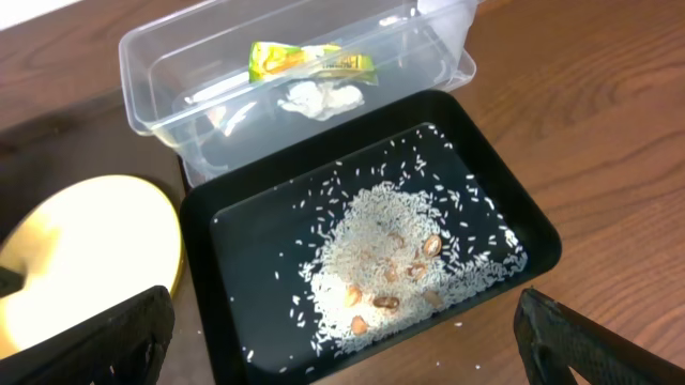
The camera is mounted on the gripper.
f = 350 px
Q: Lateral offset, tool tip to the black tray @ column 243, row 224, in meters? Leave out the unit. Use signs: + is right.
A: -0.092
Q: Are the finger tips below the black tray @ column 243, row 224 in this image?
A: yes
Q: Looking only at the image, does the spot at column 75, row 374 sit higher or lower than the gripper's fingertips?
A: lower
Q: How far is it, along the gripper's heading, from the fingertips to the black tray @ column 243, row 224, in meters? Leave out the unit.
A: 0.212
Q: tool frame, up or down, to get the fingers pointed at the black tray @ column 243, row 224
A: down
